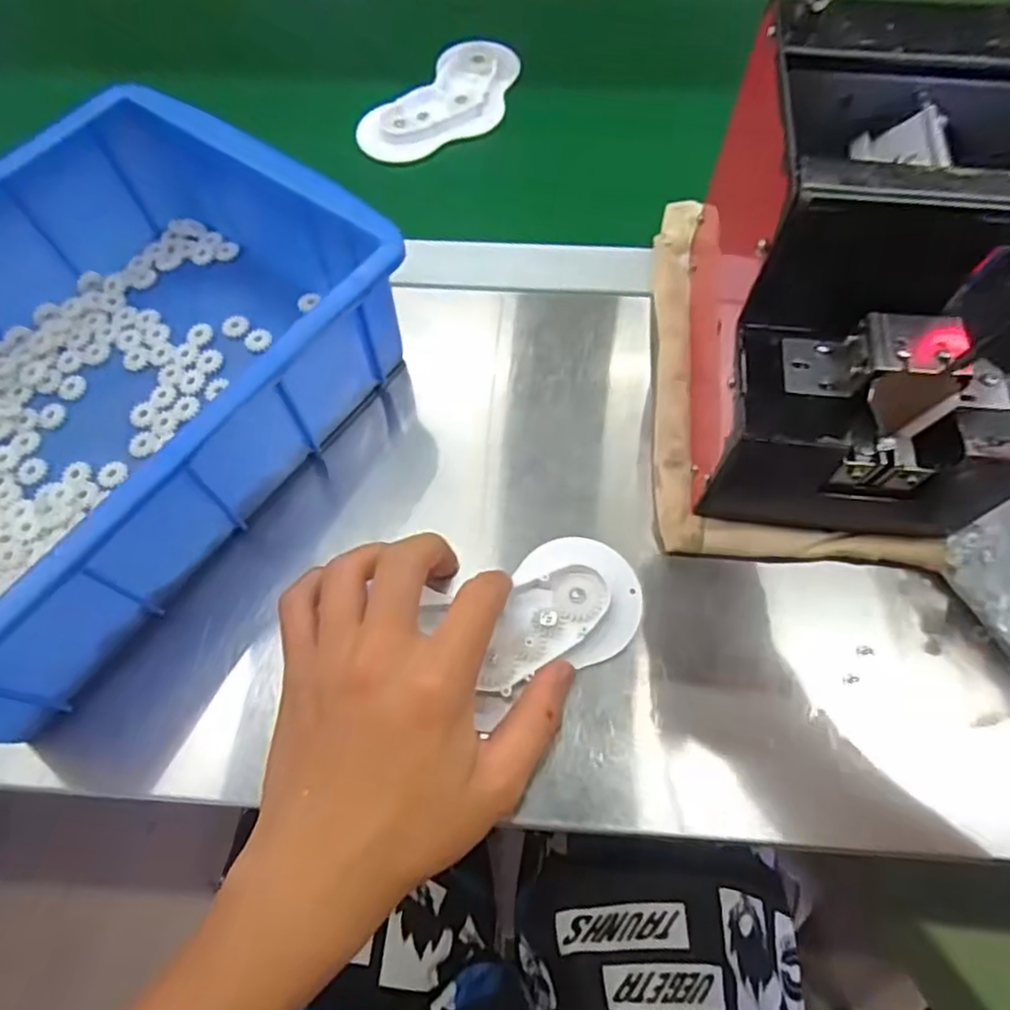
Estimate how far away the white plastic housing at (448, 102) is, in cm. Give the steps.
Edges: (374, 160), (513, 49)
Physical span ≈ 13.2 cm
Span in pixels = sqrt((513 - 374)^2 + (160 - 49)^2) = 178 px
Focal length ≈ 650 px
Distance from the camera = focal length * physical span / span in pixels = 650 * 13.2 / 178 = 48.2 cm
